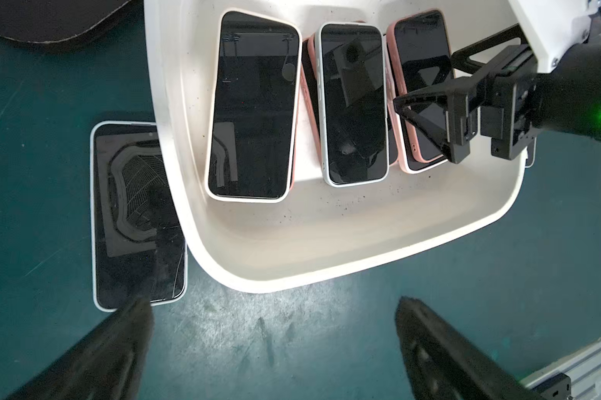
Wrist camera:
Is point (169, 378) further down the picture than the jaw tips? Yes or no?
Yes
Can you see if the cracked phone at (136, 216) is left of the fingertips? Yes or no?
Yes
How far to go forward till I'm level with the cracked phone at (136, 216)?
11.9 cm
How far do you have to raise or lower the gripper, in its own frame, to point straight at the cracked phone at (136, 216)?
Down by 4.8 cm
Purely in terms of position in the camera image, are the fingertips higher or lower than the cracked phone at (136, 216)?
Lower
